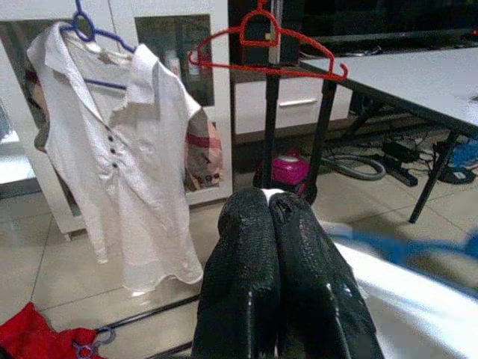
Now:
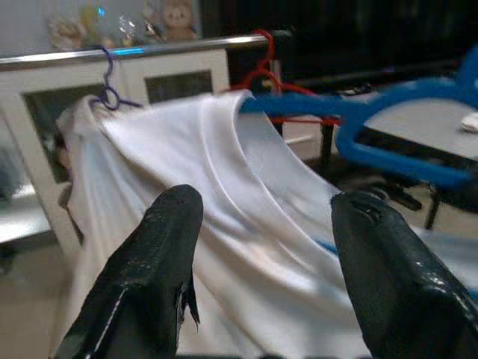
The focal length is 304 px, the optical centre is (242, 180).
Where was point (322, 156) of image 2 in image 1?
[318, 122]
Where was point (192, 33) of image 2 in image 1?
out of view
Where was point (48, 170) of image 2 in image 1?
[29, 113]
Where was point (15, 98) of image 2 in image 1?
out of view
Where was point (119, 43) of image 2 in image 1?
out of view
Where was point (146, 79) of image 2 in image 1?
[135, 18]
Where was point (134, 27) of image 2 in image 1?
out of view
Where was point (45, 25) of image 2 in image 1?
out of view
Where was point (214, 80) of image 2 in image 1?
[212, 27]
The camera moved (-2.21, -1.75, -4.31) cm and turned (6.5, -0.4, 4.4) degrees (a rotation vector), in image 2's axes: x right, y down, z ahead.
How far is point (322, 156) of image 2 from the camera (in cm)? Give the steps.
In image 1: (318, 122)
Lens distortion: small
Corrected for the turn = (318, 122) rotated by (-6.5, 0.4, -4.4) degrees = (316, 151)
Parallax in x = 316 - 322 = -6 px, too small to triangulate
Depth by eye ≈ 84.5 cm
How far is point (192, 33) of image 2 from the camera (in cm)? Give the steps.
In image 1: out of view, so can't triangulate
Depth by eye ≈ 116.3 cm
